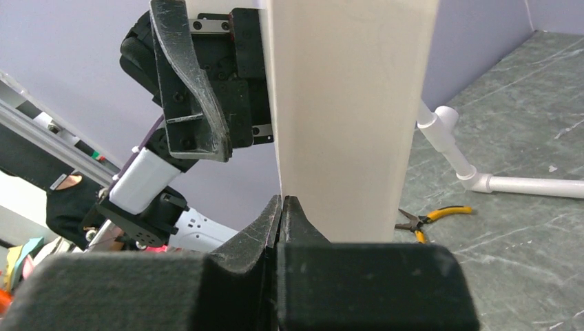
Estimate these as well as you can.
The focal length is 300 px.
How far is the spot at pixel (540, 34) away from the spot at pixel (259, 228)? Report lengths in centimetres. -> I'd say 89.1 cm.
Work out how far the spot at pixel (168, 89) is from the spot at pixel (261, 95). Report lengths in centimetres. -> They're about 7.0 cm apart.
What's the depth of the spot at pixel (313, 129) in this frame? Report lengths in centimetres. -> 13.8 cm from the camera.
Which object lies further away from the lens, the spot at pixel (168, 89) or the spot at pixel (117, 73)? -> The spot at pixel (117, 73), I'd say.
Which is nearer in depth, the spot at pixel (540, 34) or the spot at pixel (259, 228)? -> The spot at pixel (259, 228) is nearer the lens.
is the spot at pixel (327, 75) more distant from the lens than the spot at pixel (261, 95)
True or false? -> False.
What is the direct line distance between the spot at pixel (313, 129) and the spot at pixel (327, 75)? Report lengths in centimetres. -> About 2.5 cm, straight-line.
